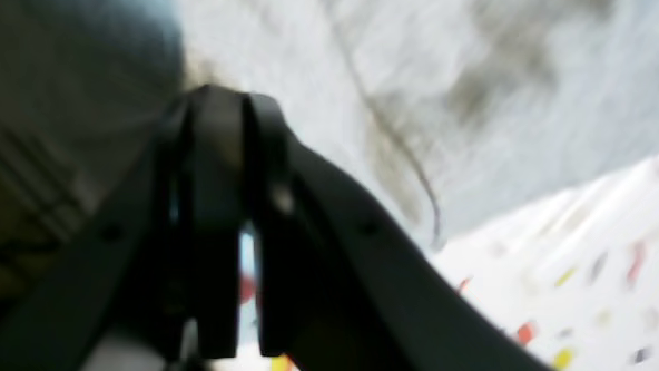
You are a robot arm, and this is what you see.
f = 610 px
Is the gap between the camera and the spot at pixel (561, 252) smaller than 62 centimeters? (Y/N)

Y.

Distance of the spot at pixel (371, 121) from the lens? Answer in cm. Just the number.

19.8

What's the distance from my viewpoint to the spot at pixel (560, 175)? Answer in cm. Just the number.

24.0

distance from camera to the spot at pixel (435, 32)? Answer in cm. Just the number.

20.3

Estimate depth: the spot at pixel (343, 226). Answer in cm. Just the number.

8.2

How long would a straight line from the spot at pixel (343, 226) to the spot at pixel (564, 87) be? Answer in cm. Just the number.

16.9

